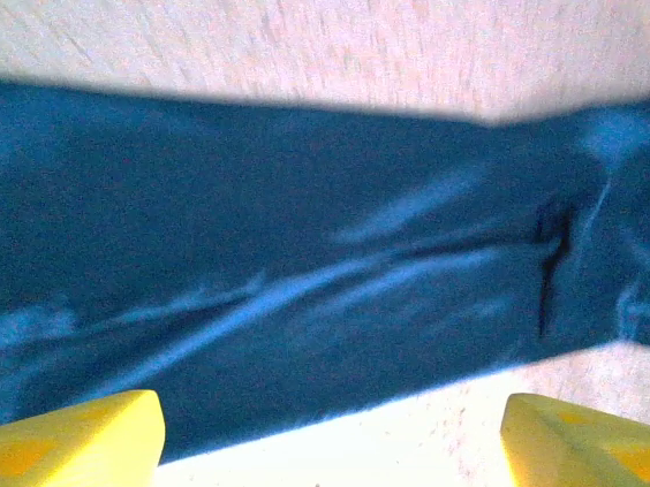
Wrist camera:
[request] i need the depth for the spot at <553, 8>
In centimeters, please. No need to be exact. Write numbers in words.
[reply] thirty-six centimetres
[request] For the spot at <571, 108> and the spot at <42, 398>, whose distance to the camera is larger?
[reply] the spot at <571, 108>
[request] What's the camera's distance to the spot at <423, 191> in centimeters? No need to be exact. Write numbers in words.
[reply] thirty-one centimetres
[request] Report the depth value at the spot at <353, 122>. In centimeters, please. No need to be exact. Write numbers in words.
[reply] twenty-nine centimetres
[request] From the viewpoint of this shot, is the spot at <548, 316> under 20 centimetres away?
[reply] no
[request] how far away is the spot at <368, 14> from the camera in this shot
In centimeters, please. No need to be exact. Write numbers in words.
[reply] twenty-nine centimetres
